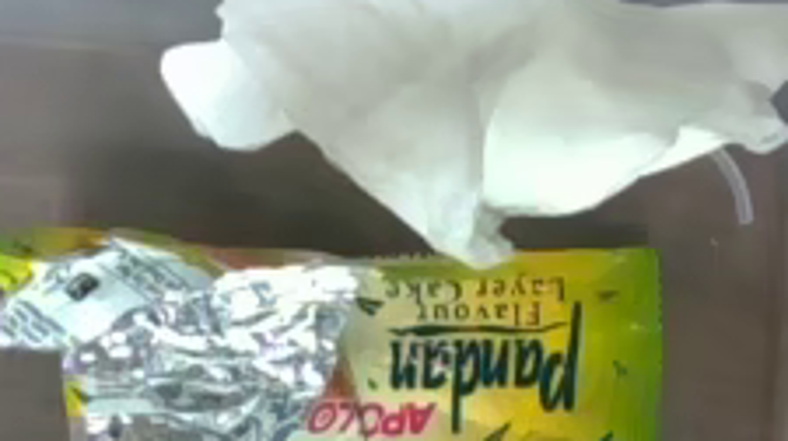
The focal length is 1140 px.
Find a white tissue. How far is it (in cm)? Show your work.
Pixel: (499, 92)
Endpoints: (175, 48), (705, 150)
Apparent span = √((705 - 175)² + (150 - 48)²) = 540 px
True span ≈ 10.4 cm
Distance from the camera = focal length · true span / apparent span = 1140 · 10.4 / 540 = 22.0 cm
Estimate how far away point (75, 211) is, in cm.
25.9
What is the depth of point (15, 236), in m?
0.258
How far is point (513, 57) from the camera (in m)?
0.203
